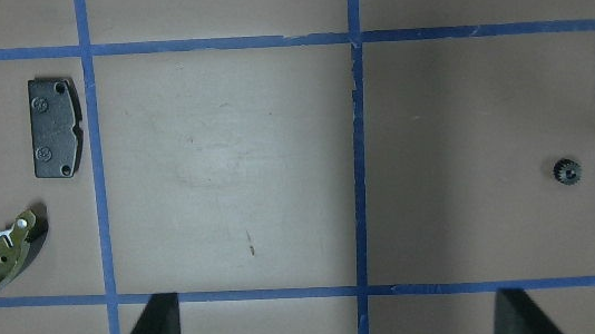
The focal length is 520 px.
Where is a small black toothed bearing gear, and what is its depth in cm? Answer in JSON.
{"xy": [566, 170], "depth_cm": 46.5}
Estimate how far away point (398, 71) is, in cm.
45.6
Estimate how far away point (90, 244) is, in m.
0.489
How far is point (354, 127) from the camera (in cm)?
46.5
